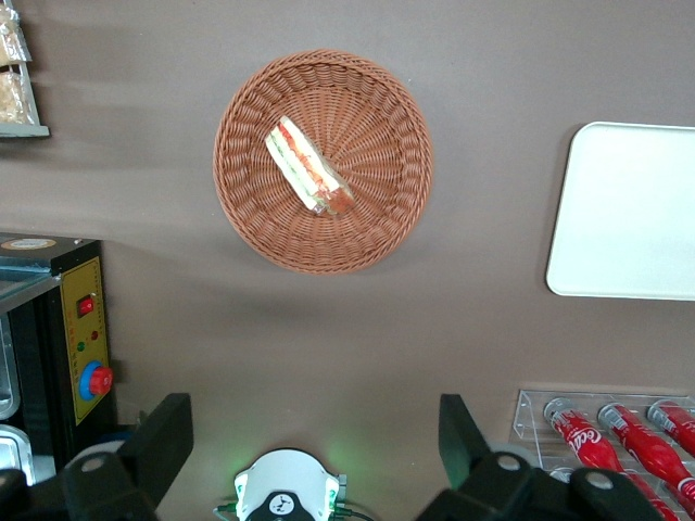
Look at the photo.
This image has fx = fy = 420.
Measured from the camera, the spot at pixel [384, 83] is 53.5 cm away.
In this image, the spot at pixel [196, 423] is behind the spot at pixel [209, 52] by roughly 16.2 cm.
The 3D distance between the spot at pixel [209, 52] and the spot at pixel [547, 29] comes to 46.6 cm.
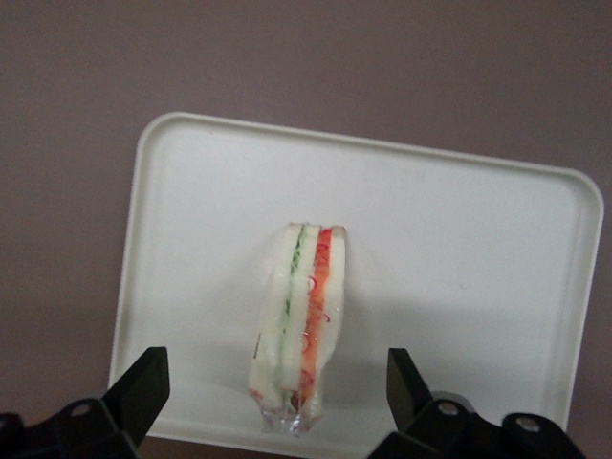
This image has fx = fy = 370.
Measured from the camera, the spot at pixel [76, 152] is 30.8 cm away.
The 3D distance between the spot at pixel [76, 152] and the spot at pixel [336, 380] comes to 28.9 cm.
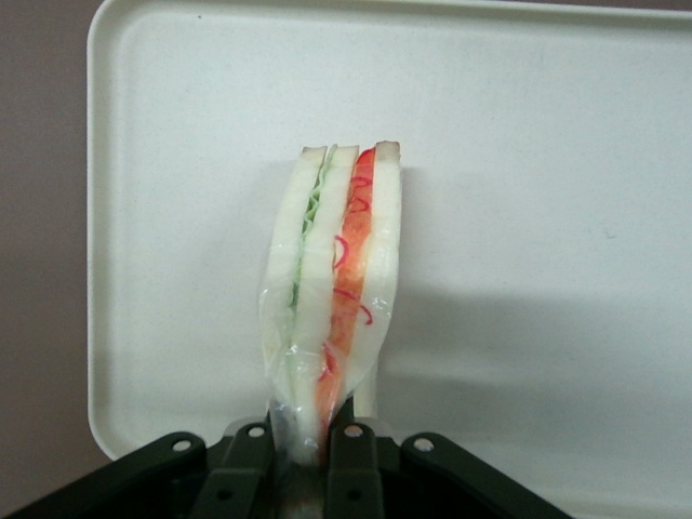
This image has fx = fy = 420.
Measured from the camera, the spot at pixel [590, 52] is 21.5 cm away.
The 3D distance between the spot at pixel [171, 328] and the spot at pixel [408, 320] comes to 13.7 cm.
